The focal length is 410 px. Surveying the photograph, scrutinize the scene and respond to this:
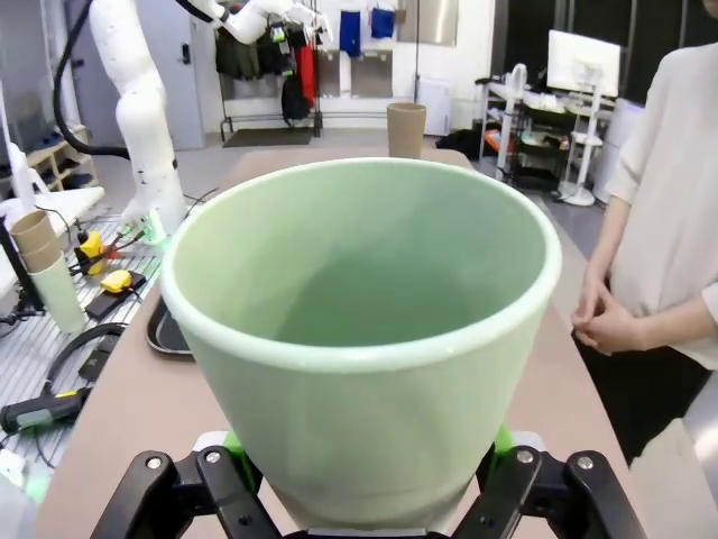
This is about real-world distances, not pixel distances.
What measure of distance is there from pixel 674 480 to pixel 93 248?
196.4cm

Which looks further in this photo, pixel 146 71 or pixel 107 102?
pixel 107 102

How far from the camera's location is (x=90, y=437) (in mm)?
350

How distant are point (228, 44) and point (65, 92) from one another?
183.7cm

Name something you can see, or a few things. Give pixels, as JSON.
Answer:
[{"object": "cup", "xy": [361, 338]}]

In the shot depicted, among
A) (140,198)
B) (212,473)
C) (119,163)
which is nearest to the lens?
(212,473)

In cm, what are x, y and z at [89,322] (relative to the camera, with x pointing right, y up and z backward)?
(-56.4, -8.7, -71.0)

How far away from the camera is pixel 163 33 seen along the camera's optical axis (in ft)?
10.273

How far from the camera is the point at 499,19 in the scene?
3507mm

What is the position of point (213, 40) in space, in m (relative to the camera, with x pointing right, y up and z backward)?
(-1.524, 2.492, -3.508)

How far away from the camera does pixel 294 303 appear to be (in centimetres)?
12.8

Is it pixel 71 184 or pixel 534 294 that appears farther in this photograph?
pixel 71 184

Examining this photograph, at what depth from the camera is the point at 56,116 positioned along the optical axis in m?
0.691

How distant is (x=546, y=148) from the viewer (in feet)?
8.929

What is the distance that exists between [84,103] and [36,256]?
4.539 meters

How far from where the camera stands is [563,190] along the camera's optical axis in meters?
2.843

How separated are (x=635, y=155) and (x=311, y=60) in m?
3.614

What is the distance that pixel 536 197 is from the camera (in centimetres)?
285.2
